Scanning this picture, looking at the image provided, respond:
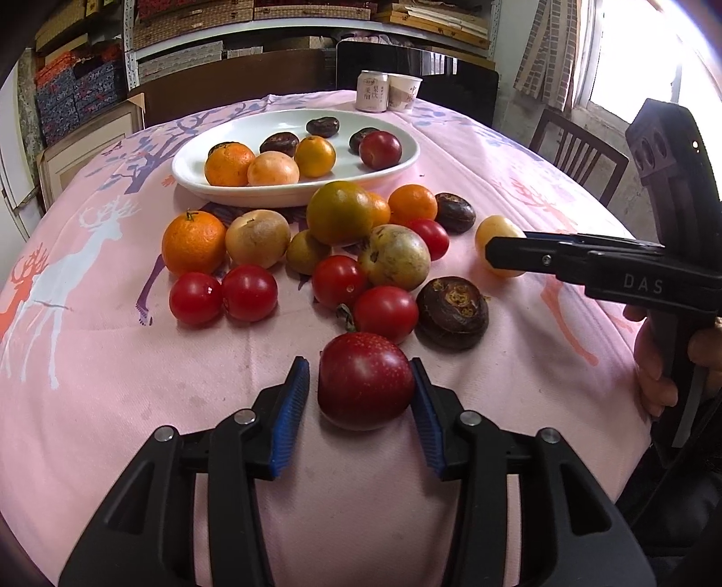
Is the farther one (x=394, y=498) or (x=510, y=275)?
(x=510, y=275)

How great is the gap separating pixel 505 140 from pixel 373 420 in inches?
21.52

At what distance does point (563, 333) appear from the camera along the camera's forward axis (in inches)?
5.66

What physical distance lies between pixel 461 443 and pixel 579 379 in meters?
0.115

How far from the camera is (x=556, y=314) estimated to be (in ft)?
0.508

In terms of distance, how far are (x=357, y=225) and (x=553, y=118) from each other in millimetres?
1012

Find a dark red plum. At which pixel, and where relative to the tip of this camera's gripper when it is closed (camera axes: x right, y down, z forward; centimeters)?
[365,385], offset (0.3, -0.4, -3.8)

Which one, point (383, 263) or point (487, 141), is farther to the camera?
point (487, 141)

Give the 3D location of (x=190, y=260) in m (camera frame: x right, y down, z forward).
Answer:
(-0.097, -0.021, 0.139)

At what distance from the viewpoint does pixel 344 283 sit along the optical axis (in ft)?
0.441

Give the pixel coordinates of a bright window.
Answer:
(640, 59)

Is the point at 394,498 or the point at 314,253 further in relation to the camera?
the point at 314,253

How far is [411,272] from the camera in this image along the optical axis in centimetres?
13.7

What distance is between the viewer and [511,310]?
155 millimetres

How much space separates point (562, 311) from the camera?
0.515 ft

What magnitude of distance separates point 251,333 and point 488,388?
0.124 metres

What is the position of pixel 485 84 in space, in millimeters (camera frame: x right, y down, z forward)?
(729, -1207, 1098)

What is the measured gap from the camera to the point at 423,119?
450 mm

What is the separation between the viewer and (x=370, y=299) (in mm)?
127
